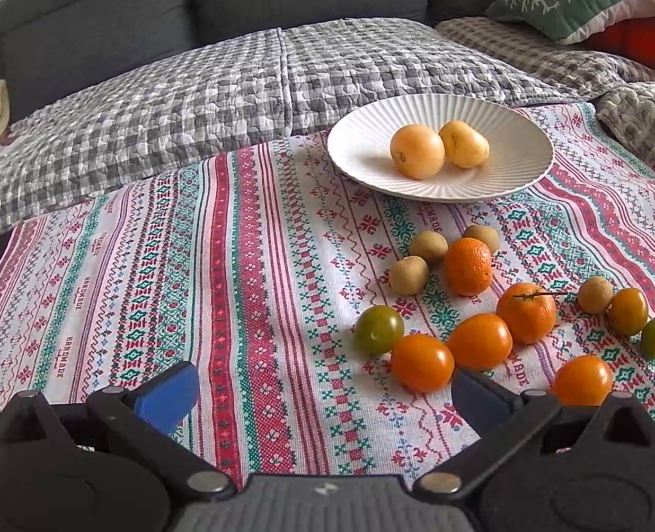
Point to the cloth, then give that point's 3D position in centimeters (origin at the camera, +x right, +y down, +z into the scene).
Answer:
(258, 284), at (-4.8, 1.3, 27.0)

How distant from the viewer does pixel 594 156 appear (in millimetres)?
350

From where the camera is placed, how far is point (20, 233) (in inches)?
15.78

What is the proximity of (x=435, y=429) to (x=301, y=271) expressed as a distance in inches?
5.63

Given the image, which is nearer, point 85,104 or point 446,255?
point 446,255

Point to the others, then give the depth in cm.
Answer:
(477,340), 19.9 cm

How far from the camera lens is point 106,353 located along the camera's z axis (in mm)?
248

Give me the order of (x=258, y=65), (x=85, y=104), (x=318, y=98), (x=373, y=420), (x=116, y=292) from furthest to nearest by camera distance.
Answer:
(x=85, y=104) → (x=258, y=65) → (x=318, y=98) → (x=116, y=292) → (x=373, y=420)

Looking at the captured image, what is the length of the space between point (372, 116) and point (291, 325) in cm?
25.5

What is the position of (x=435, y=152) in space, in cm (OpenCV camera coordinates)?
(9.2, -9.7, 31.7)

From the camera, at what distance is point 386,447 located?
0.180 meters

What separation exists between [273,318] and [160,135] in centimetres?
29.6

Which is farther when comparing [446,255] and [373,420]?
[446,255]

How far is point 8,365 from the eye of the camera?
0.249m

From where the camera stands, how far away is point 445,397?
0.202 m

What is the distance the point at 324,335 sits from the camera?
0.768ft

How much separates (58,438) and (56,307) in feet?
0.969

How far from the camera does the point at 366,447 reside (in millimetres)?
181

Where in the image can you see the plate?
(522,162)

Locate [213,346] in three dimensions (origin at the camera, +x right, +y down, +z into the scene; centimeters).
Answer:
(-7.3, 5.2, 24.4)
